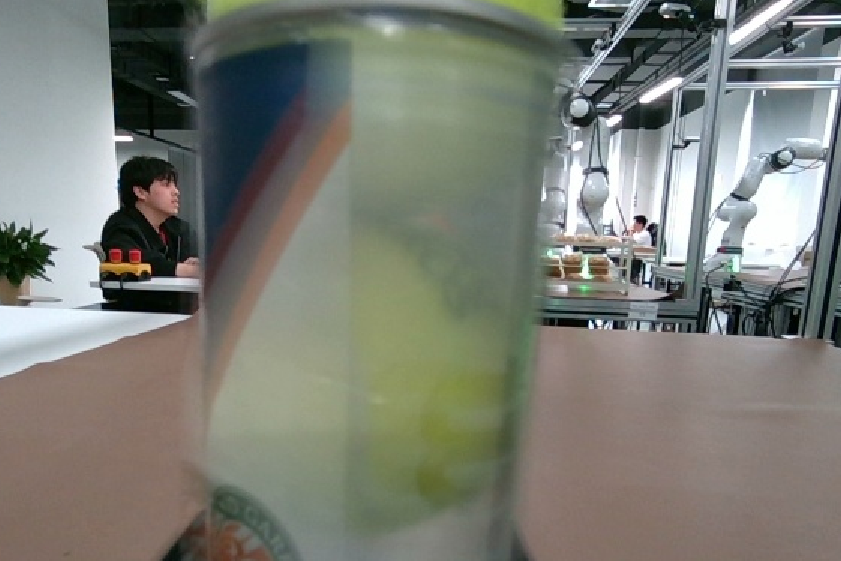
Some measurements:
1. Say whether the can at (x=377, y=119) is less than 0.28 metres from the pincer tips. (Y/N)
Y
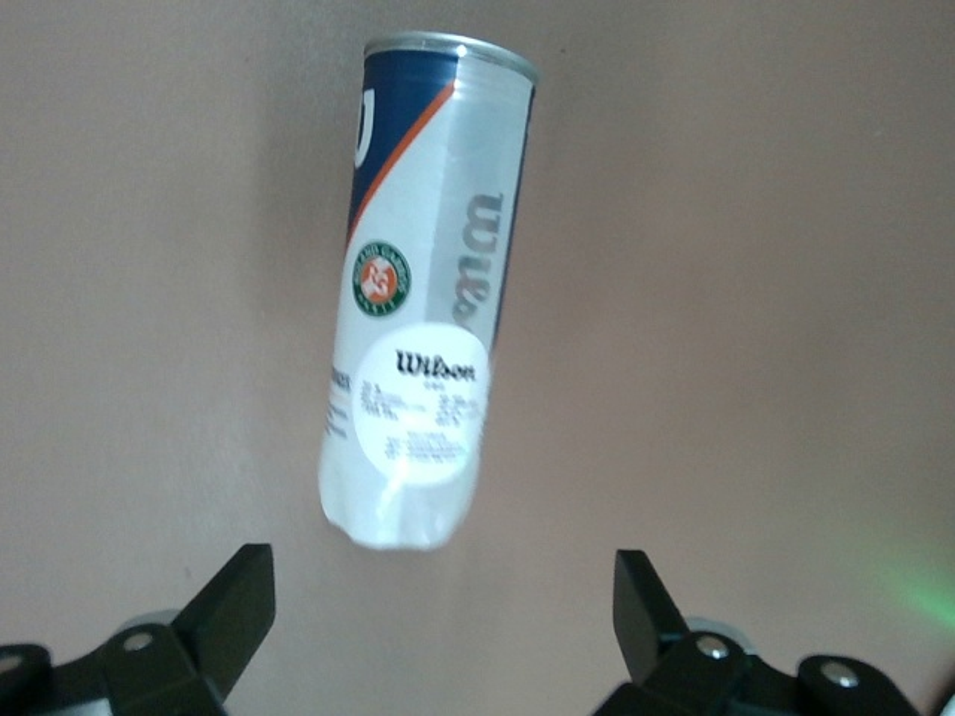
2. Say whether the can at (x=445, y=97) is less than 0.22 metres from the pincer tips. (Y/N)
Y
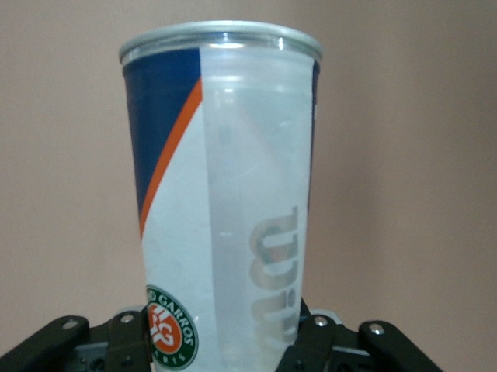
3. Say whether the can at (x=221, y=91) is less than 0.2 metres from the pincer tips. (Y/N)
Y
